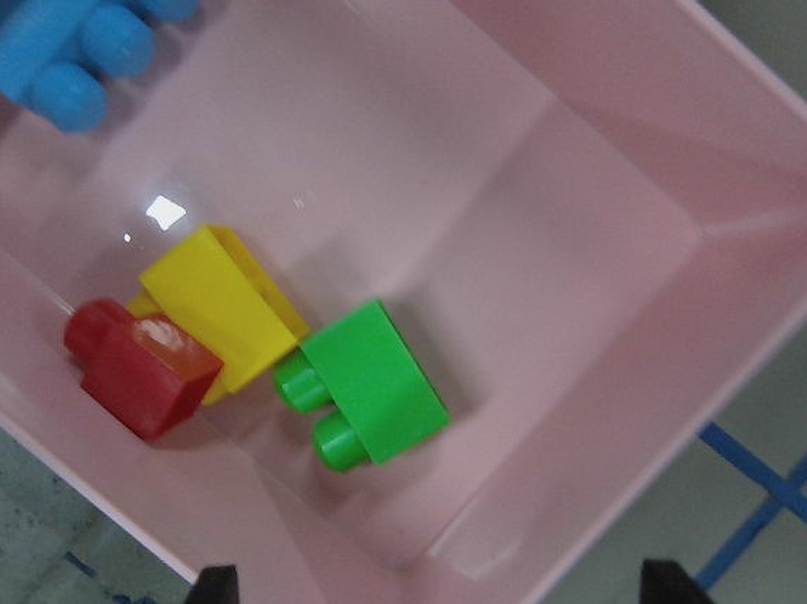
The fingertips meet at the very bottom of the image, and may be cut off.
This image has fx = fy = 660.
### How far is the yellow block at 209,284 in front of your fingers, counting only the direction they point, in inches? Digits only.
5.0

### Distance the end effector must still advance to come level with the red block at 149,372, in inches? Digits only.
4.0

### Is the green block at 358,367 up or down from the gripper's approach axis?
up

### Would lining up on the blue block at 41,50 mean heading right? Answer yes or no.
no

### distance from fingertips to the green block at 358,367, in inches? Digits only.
5.1

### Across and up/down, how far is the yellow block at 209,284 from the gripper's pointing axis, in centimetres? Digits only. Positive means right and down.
(-8.7, -6.8)

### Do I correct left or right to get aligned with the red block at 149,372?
left

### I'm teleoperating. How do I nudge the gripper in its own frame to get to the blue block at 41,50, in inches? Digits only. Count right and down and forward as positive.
(-6.2, -6.5, 5.2)

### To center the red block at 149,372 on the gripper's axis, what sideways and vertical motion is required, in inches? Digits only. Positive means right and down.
(-4.1, -1.3)

